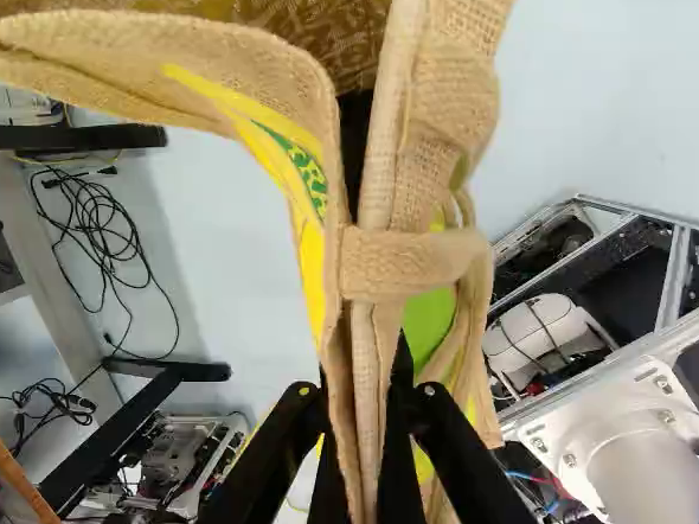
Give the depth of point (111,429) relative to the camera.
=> 890 mm
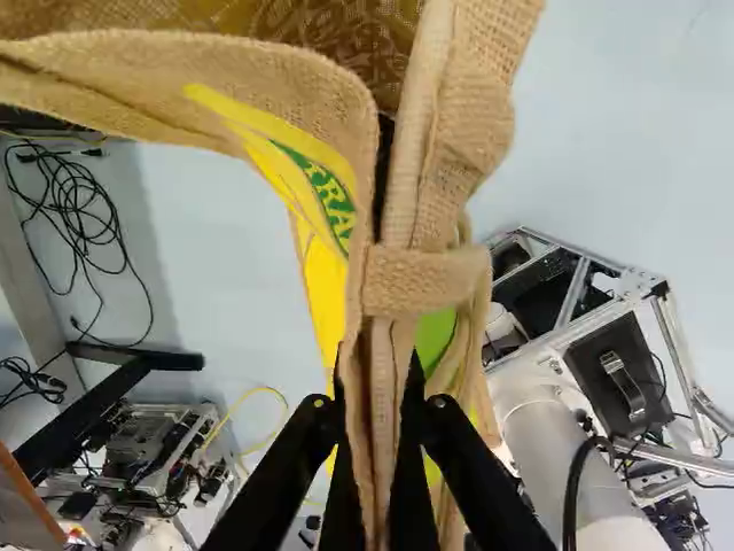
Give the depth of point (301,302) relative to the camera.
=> 1059 mm
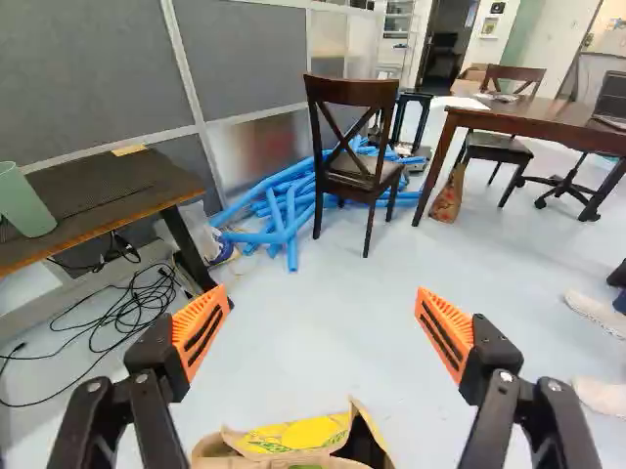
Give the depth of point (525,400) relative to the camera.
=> 100 mm
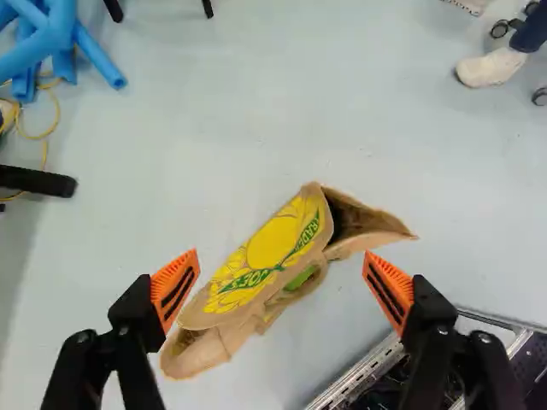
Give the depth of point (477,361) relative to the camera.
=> 92 mm
